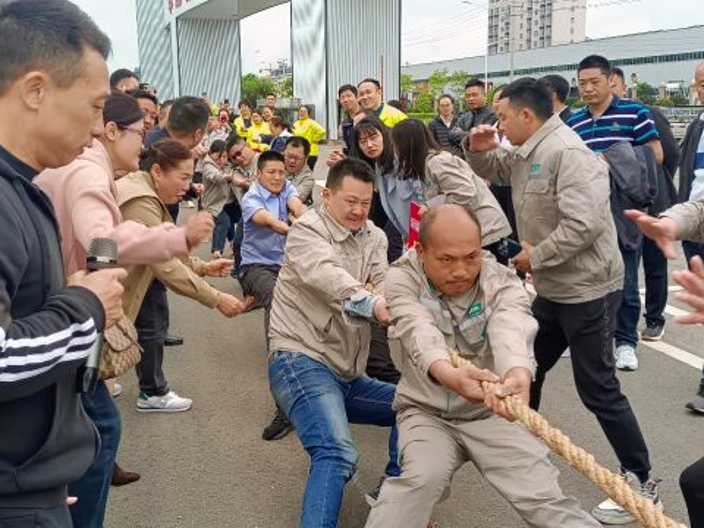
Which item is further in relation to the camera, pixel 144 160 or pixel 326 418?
pixel 144 160

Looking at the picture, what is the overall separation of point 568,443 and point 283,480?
2.01m

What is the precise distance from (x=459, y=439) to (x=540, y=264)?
118 cm

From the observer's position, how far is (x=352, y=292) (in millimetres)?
3129

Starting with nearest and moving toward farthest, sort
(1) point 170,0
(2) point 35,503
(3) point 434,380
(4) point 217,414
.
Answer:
1. (2) point 35,503
2. (3) point 434,380
3. (4) point 217,414
4. (1) point 170,0

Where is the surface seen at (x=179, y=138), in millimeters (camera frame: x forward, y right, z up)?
(4993, -1162, 846)

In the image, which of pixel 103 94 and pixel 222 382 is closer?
pixel 103 94

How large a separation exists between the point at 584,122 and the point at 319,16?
26.2 meters

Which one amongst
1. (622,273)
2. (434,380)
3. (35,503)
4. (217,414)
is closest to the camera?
(35,503)

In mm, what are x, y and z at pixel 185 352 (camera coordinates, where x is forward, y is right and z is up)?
(5976, -1343, -716)

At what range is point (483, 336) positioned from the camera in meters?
2.76

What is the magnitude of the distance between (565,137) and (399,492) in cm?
193

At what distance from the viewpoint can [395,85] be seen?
29924mm

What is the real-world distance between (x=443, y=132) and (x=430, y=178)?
484cm

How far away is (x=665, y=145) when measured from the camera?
618cm

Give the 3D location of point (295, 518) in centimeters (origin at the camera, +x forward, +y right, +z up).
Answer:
(341, -26, -117)

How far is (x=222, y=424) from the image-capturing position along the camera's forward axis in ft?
14.8

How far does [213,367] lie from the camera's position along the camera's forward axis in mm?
5615

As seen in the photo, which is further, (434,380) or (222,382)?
(222,382)

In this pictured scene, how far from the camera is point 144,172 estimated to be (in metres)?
4.10

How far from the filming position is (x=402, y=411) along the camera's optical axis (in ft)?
9.12

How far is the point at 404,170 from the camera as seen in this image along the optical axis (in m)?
4.91

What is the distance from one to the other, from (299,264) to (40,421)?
6.53 ft
